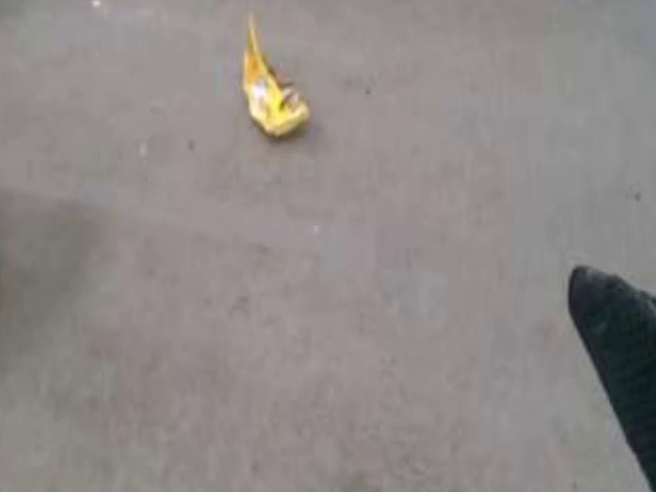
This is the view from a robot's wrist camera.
Prompt: Is it the surface at <176, 380> or the surface at <23, 33> that's closer to the camera?
Response: the surface at <176, 380>

Prompt: please estimate depth for the surface at <376, 34>
Response: about 1.192 metres

Prompt: From where this photo was taken, how far away is the surface at <496, 331>?
Response: about 0.731 metres

Prompt: Compute the depth of the surface at <633, 103> in camera coordinates.
Response: about 1.076 metres

Prompt: Tell me the distance from the viewpoint to the surface at <316, 422>.
Response: about 0.621 metres

Prompt: How far from the camera would you say the surface at <217, 429> is?
Response: about 0.600 metres

Prompt: Tell me the distance between the surface at <217, 429> and the surface at <23, 33>.
Response: about 0.786 metres

